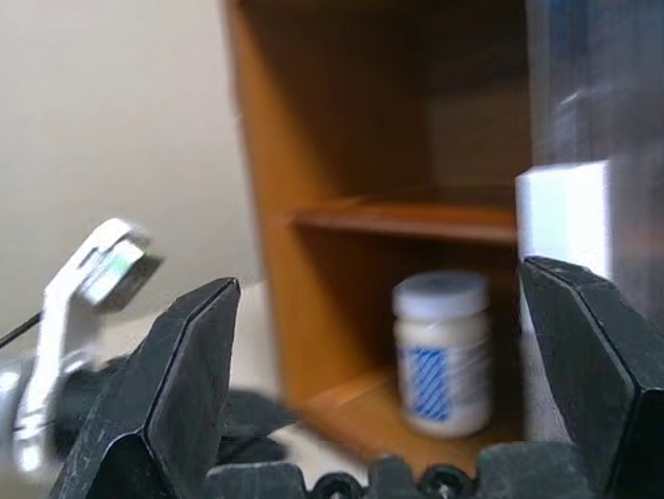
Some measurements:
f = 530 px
How far back from the spot at pixel [260, 27] is the spot at pixel [356, 361] along the optical axis, in cm? That's about 7.1cm.
Are the camera and the spot at pixel [270, 109] less than 20cm apart? no
closest to cam between the spot at pixel [588, 327] and the spot at pixel [366, 363]? The spot at pixel [588, 327], it seems.
Estimate the distance from the camera to the spot at pixel [596, 389]. Answer in cm. About 7.7cm.
Depth to the spot at pixel [636, 381], please. Answer in cm. The camera is 6.7cm from the spot at pixel [636, 381].
